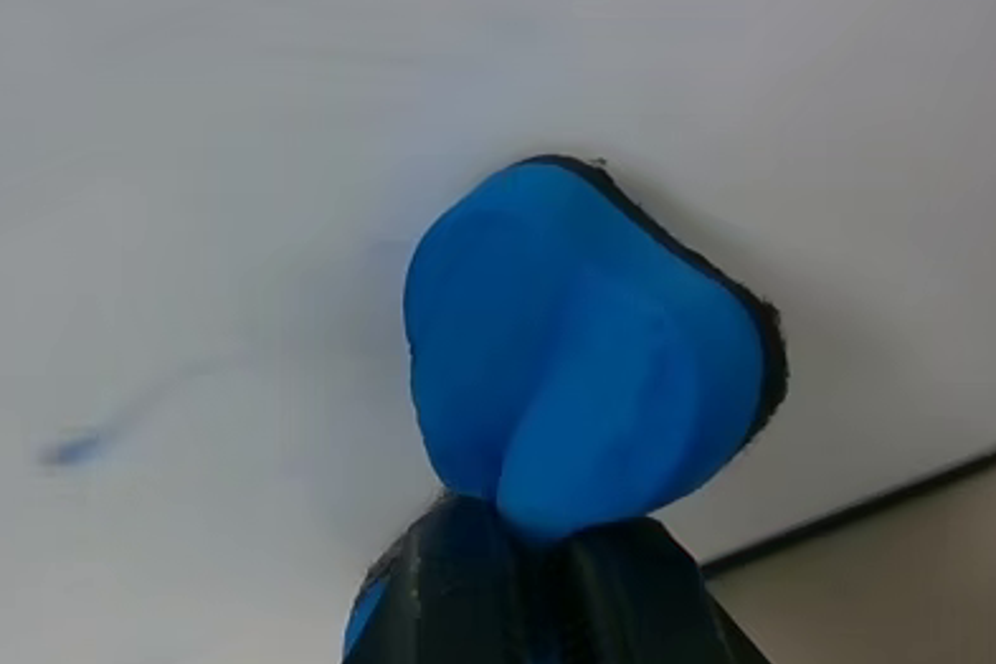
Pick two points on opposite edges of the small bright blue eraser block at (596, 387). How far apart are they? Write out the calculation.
Actual size ≈ 3.3 cm
Edges: (419, 242), (709, 480)
Apparent size = √((709 - 419)² + (480 - 242)²) = 375 px
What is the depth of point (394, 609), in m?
0.074
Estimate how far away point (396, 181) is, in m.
0.088
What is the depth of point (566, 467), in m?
0.080
